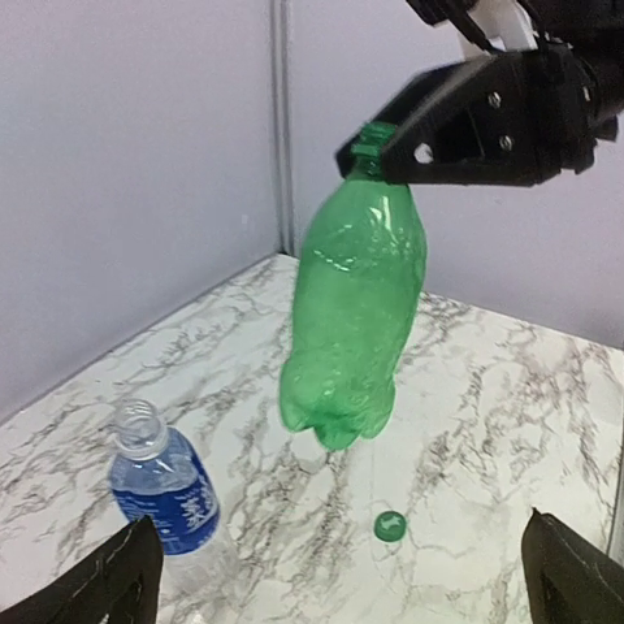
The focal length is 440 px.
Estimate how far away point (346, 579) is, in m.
0.338
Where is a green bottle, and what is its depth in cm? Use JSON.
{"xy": [363, 252], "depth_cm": 18.7}
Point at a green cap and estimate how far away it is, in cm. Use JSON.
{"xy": [389, 527], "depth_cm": 37.6}
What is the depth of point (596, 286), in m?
0.655
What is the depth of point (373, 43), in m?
0.663
